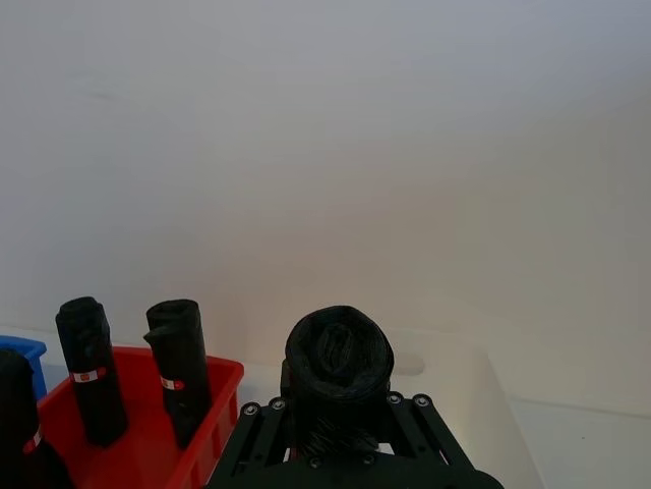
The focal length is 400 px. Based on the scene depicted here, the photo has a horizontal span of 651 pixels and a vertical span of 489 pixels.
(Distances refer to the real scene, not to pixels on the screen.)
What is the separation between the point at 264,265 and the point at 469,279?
24.9 cm

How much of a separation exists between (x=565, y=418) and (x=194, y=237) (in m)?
0.510

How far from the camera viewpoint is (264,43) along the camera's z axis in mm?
418

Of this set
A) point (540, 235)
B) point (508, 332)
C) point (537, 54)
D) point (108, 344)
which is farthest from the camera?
point (508, 332)

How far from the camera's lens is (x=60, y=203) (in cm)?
53.6

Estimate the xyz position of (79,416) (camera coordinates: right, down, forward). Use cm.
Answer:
(-26.0, 18.2, 42.1)

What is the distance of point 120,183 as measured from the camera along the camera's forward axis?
1.670 ft

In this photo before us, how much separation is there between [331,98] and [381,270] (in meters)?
0.204

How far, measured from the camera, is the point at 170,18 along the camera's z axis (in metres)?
0.428

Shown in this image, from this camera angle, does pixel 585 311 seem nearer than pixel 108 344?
No

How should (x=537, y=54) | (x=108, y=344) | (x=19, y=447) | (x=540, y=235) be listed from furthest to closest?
(x=540, y=235) > (x=108, y=344) > (x=537, y=54) > (x=19, y=447)

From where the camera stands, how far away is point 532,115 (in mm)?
390

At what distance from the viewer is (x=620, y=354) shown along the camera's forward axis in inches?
17.92

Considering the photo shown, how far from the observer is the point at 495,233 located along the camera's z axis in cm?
43.8

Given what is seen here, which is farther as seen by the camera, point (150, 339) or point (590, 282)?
point (590, 282)

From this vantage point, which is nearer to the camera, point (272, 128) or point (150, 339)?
point (150, 339)

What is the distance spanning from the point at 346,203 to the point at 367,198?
0.025 m

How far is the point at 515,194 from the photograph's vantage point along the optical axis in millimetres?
419

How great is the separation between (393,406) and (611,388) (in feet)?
1.564

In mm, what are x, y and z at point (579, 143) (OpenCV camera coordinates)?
(250, -100, 390)

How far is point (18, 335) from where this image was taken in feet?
2.032

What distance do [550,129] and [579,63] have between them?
0.061m

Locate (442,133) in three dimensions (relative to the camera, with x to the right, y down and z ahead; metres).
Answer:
(0.123, -0.115, 0.413)
